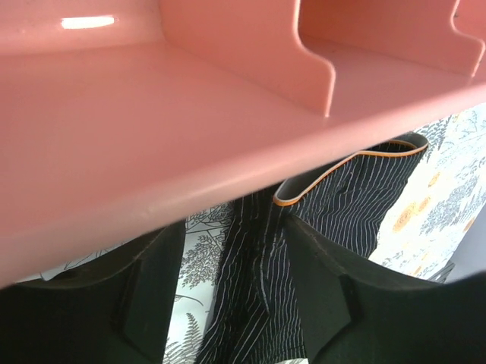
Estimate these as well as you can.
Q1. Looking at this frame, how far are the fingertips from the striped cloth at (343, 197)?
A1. 3.6 inches.

